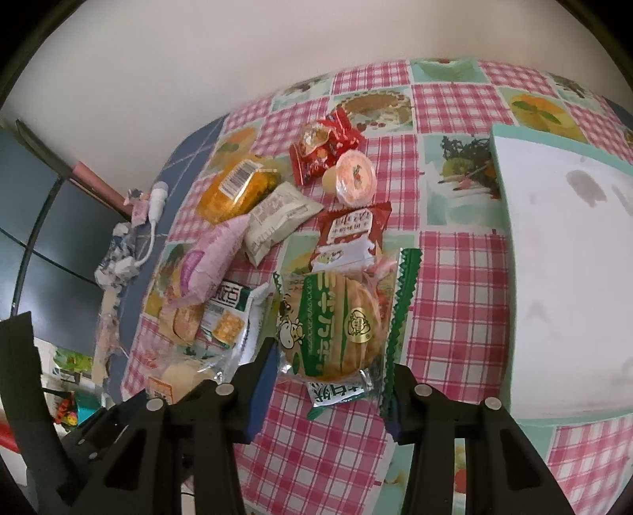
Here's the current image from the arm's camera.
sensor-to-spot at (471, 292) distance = 14.2 centimetres.
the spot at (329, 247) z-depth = 15.5 centimetres.
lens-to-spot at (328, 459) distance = 13.5 centimetres.
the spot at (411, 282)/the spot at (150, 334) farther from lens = The spot at (150, 334).
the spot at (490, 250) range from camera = 14.4 centimetres.
